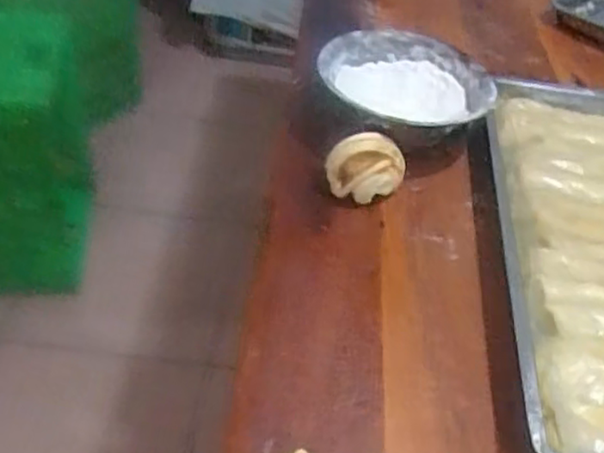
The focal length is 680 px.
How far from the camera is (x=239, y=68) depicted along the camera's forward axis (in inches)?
94.69

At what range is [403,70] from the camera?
3.098ft

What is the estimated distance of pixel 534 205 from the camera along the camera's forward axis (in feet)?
2.502

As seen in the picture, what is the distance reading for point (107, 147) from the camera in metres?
1.886

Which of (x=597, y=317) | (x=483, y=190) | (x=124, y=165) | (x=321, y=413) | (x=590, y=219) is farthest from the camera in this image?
(x=124, y=165)

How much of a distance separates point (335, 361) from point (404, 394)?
0.224 feet

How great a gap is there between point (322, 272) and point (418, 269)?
0.101 meters

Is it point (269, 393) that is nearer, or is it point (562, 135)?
point (269, 393)

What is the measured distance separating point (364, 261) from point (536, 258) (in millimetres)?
179

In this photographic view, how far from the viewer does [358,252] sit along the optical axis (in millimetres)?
713

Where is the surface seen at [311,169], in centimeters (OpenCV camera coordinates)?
(1.1, -6.6, 78.5)

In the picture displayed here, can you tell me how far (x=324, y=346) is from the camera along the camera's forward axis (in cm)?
62.9

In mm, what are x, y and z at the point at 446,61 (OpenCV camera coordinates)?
(203, -233, 925)

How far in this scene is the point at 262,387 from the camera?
23.46 inches

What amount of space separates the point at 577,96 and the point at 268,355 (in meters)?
0.599

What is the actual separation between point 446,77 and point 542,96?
0.467 feet

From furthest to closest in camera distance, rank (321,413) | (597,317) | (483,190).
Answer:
1. (483,190)
2. (597,317)
3. (321,413)

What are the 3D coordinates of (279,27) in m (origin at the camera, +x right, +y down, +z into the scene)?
(-0.074, -0.651, 2.181)

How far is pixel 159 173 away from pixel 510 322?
1.367m

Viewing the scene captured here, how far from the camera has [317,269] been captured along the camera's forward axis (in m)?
0.698

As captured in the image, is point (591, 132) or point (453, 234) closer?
point (453, 234)

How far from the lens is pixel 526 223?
29.83 inches

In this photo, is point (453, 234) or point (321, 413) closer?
point (321, 413)
